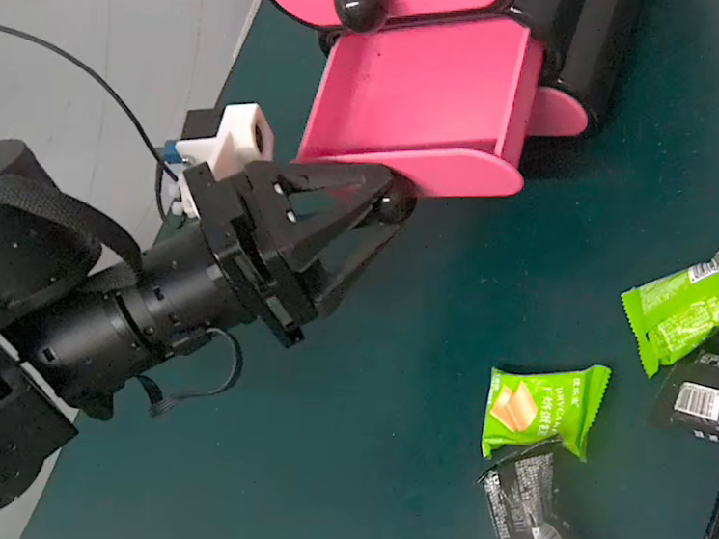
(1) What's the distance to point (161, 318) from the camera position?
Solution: Maybe 37.5 cm.
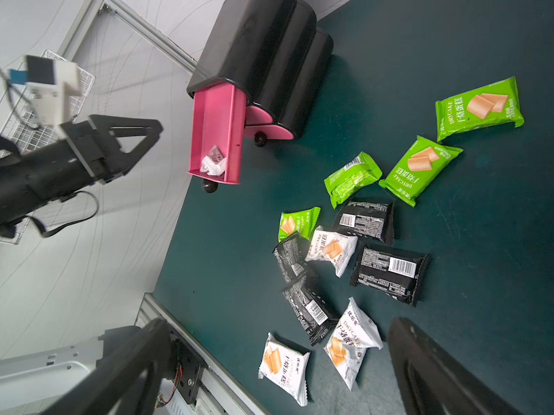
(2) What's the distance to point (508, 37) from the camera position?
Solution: Maybe 27.5 cm.
